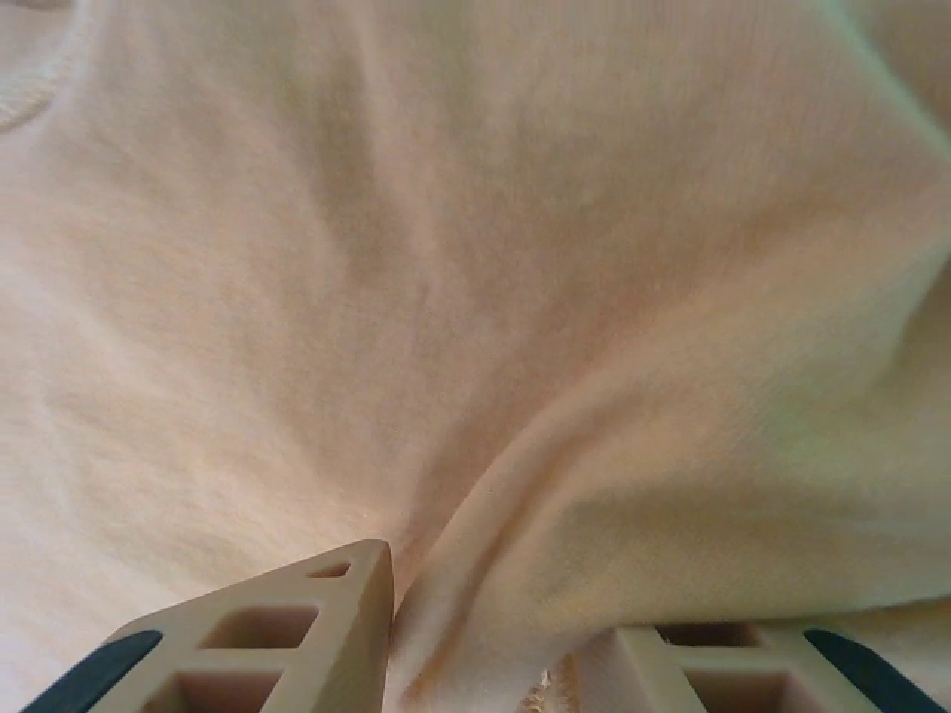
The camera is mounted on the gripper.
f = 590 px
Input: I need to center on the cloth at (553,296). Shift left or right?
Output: right
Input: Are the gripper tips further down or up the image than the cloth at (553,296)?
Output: down
